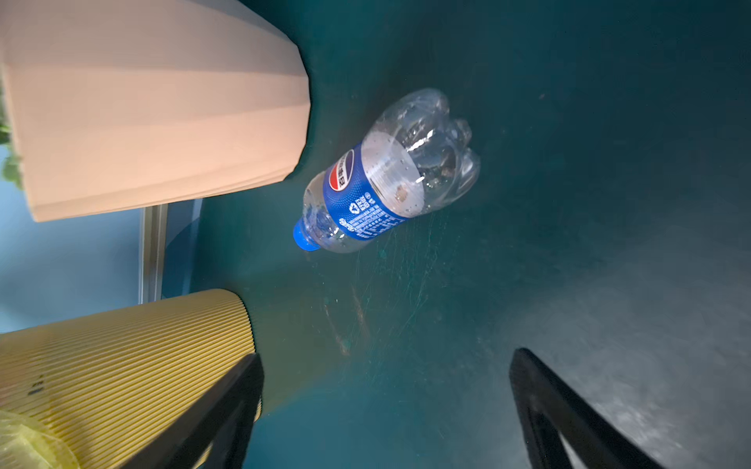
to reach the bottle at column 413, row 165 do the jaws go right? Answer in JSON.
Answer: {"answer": true}
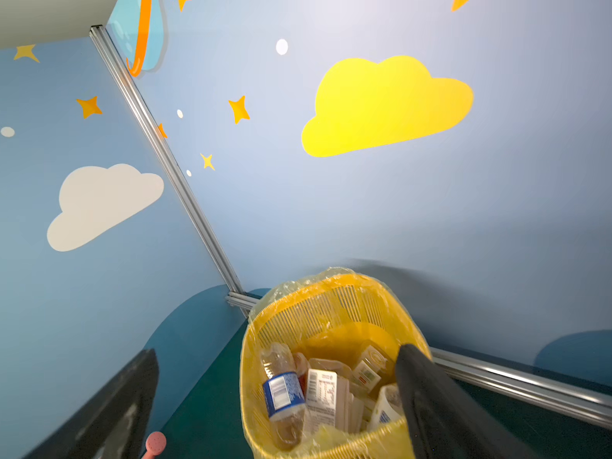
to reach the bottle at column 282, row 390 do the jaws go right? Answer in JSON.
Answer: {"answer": true}
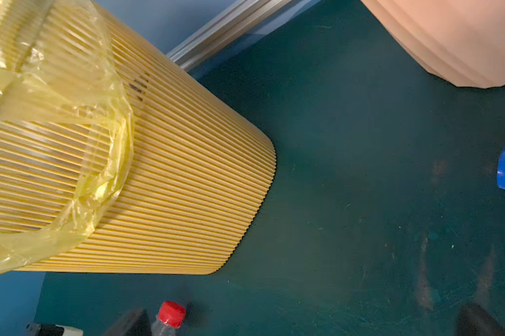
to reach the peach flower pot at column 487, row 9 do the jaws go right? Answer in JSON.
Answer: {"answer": true}
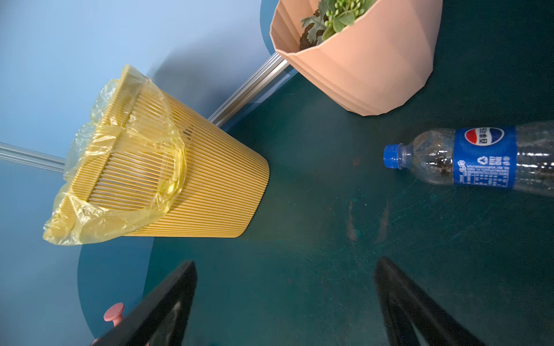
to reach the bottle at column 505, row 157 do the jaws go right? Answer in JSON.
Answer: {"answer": true}
